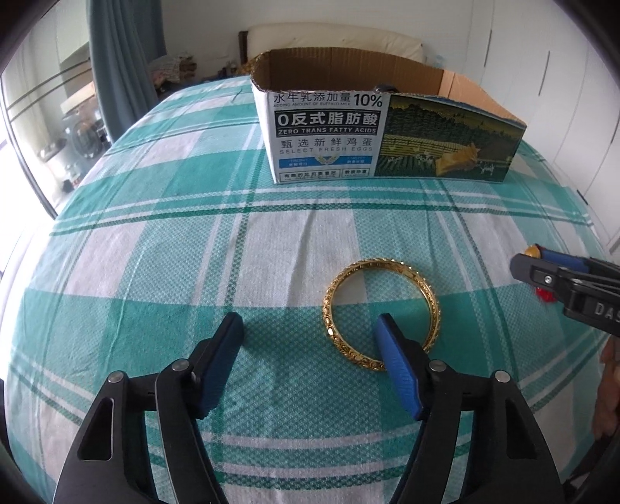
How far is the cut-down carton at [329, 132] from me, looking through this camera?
15.9cm.

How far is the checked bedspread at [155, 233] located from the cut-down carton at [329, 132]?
15.6cm.

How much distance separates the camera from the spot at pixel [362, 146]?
17.2cm.

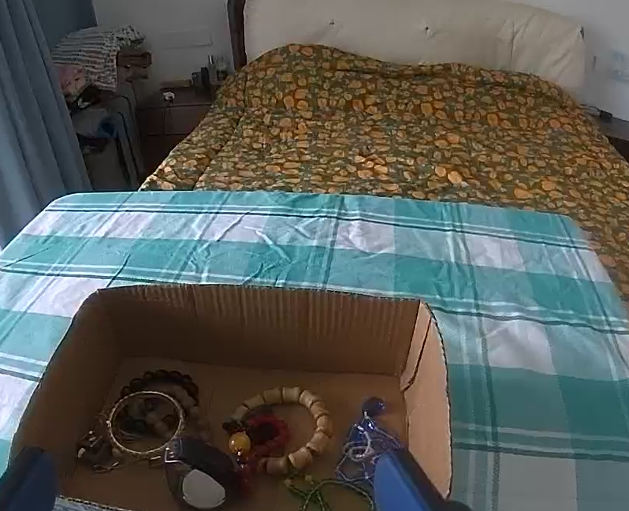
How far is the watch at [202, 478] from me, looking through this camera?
32.1cm.

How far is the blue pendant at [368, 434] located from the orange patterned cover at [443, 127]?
167.2cm.

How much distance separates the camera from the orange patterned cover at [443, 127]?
183.7cm.

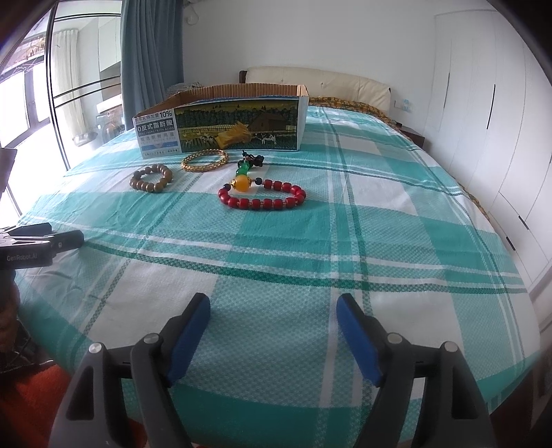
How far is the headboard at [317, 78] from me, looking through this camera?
178.4cm.

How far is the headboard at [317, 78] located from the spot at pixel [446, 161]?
171.6cm.

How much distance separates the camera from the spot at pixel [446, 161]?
165.3cm.

